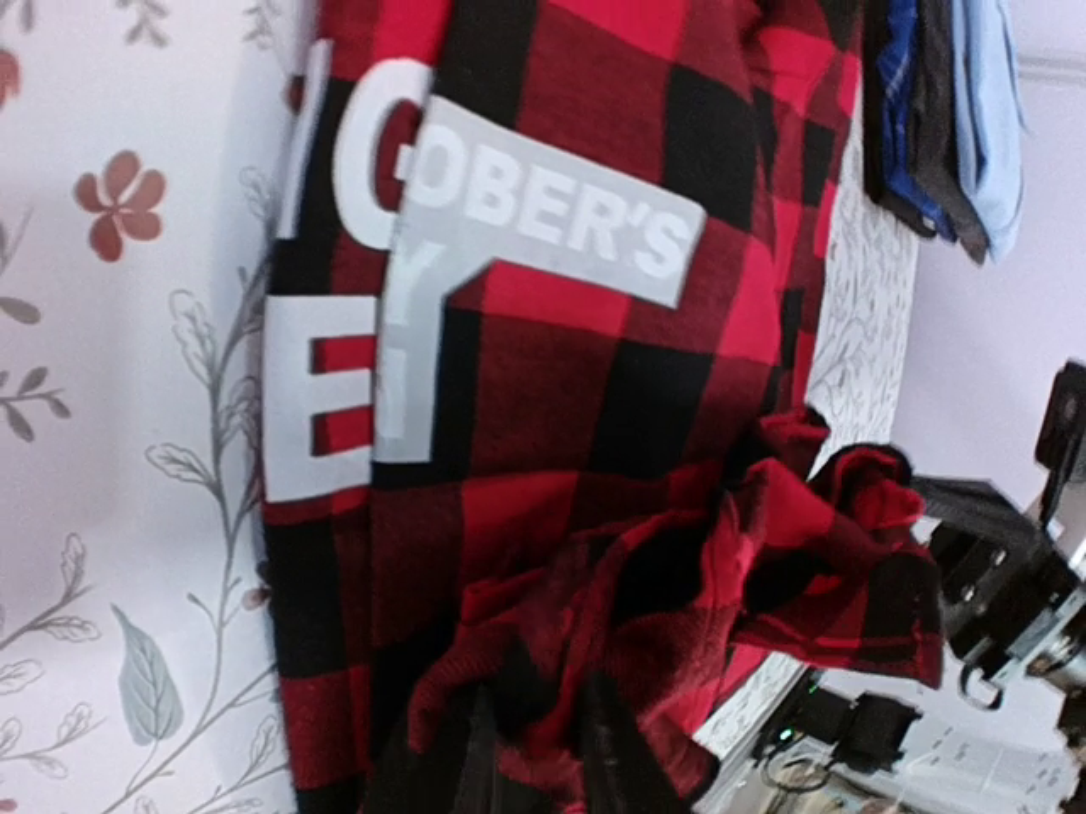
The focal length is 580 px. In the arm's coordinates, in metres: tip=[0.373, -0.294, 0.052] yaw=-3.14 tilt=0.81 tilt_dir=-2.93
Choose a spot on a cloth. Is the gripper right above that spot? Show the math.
Cloth: pixel (986, 63)
Spot straight below the gripper: (414, 602)
Offset right in the picture ≈ 0.377 m
Offset up in the picture ≈ 0.213 m
Picture right, in the arm's axes = (cos(yaw), sin(yaw)) = (cos(-3.14), sin(-3.14)) = (-1.000, -0.002)
Picture up, in the arm's axes = (-sin(yaw), cos(yaw)) = (0.002, -1.000)
Move = offset right * picture right + offset up * picture up = 0.377 * (-1.000, -0.002) + 0.213 * (0.002, -1.000) = (-0.377, -0.214) m
Goal = tip + move = (0.373, -0.294) + (-0.377, -0.214) = (-0.004, -0.508) m
Distance to move = sqrt((-0.377)^2 + (-0.214)^2) = 0.434 m
Lined up (within 0.02 m)? 0.434 >= 0.02, so no
